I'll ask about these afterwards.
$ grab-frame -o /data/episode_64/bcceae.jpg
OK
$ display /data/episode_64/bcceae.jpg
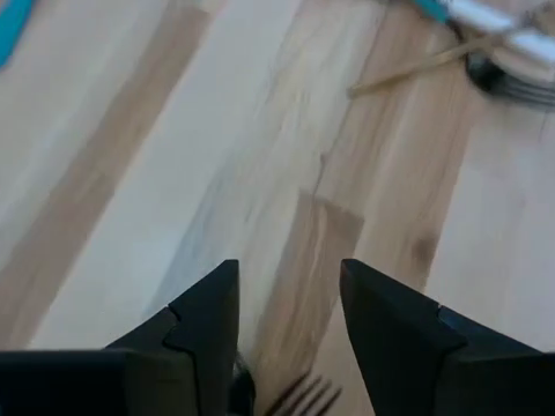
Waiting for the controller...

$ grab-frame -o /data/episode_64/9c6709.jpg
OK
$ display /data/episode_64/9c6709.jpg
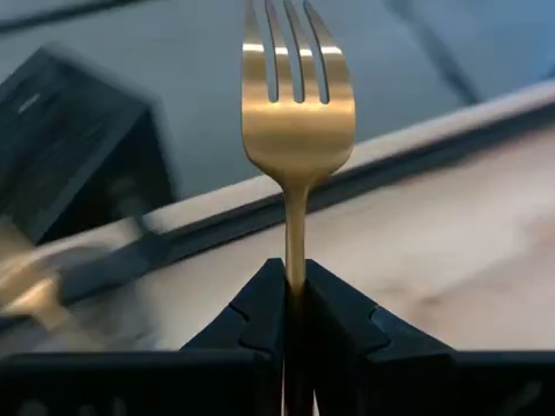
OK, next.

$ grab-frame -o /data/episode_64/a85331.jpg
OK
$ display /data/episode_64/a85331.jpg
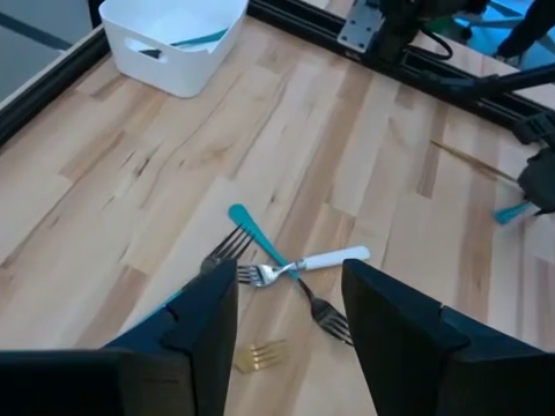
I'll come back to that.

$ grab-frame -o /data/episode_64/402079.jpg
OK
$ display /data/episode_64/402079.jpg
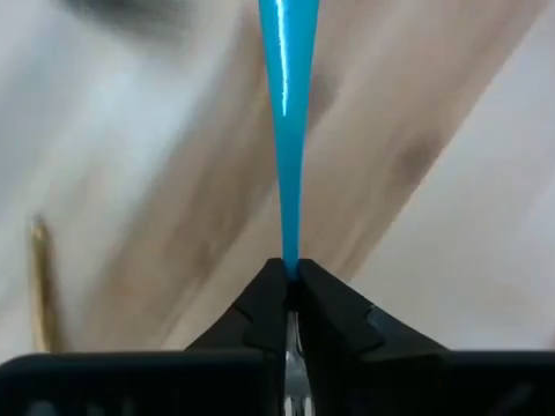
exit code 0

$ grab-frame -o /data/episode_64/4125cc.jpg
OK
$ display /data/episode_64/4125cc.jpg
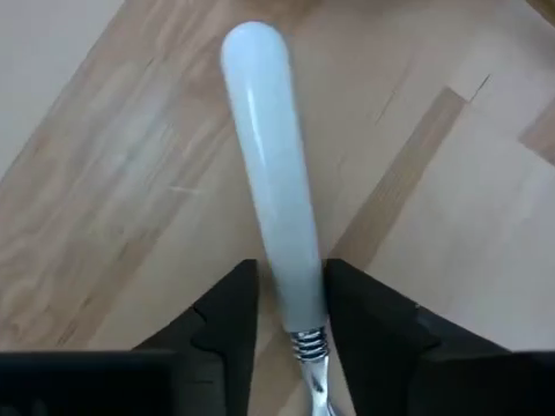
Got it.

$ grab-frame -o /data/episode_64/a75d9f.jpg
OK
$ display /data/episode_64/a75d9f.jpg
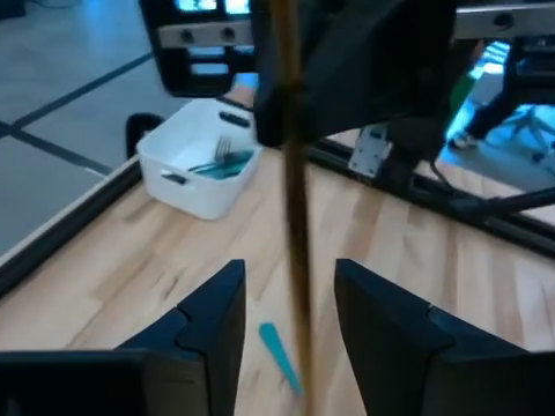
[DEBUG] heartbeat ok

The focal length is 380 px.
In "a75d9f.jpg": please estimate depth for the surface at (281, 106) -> 3.6 inches.
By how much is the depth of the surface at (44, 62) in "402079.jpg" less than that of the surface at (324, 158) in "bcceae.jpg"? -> 4.4 inches.
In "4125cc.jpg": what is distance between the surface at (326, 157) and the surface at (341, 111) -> 0.5 inches.
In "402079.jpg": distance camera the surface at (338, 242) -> 5.2 inches.
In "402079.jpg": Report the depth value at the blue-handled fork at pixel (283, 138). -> 3.7 inches.
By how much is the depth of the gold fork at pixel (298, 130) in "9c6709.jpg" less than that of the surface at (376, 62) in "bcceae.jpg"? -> 5.6 inches.
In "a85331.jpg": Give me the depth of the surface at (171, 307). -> 2.9 inches.
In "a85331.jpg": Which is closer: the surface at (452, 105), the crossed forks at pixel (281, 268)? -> The crossed forks at pixel (281, 268).
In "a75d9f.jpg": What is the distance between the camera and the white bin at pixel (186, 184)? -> 20.6 inches.
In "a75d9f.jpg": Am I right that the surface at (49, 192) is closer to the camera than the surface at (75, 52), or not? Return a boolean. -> True
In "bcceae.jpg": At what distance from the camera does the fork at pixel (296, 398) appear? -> 7.3 inches.
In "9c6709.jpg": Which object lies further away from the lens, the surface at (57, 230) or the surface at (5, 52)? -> The surface at (5, 52).
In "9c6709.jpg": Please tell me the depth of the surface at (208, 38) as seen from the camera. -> 57.2 inches.
